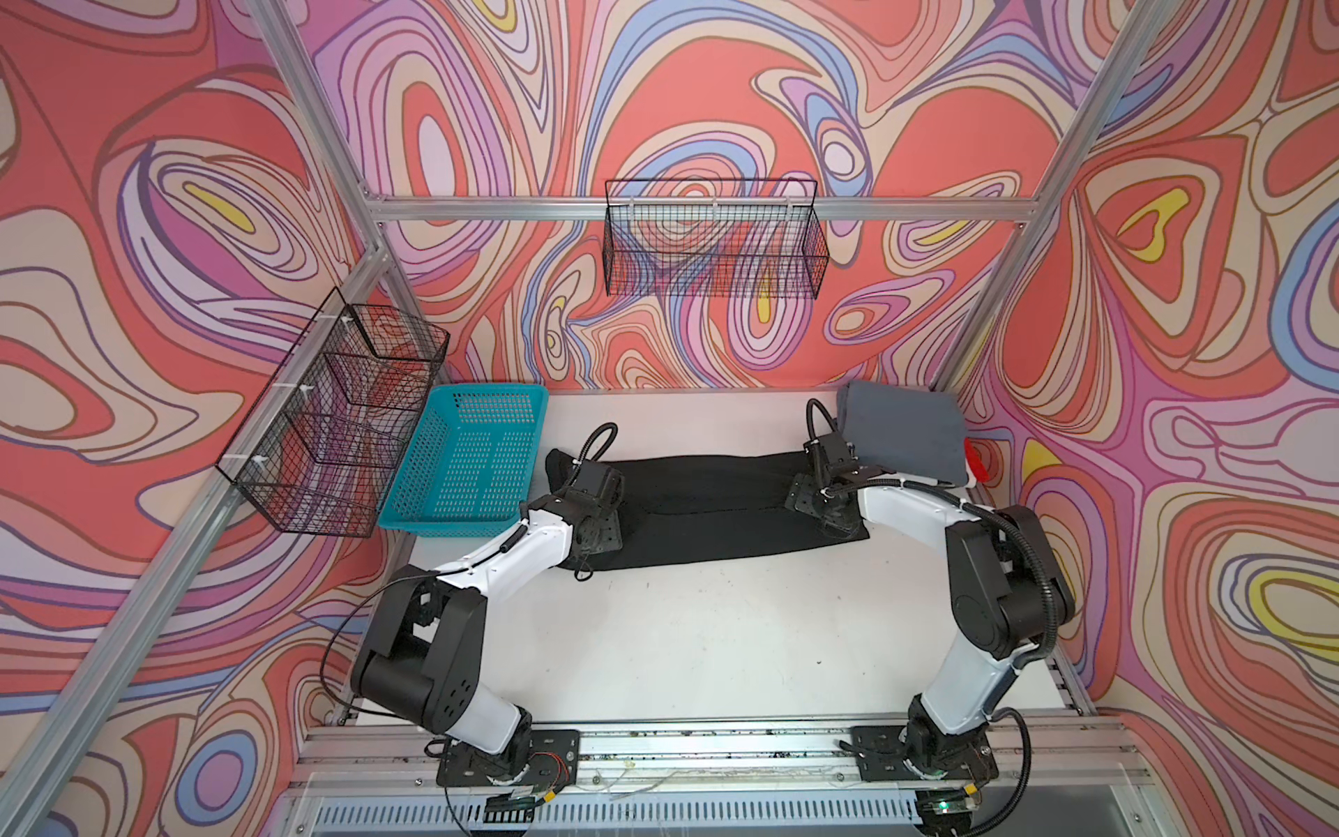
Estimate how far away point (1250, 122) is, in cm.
60.0
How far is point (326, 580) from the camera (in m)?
0.821
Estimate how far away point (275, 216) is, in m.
0.733
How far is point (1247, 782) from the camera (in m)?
0.605
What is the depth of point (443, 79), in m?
0.798
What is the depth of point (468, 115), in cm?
83.9
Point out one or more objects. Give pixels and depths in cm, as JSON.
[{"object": "teal plastic basket", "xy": [464, 460], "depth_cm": 111.2}, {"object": "aluminium frame crossbar", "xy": [378, 207], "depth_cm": 91.1}, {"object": "aluminium base rail", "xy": [327, 759], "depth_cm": 75.8}, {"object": "red folded t shirt", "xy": [980, 469], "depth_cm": 106.8}]
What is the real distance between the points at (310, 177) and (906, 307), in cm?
114.2
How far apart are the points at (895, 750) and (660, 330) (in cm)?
89.6
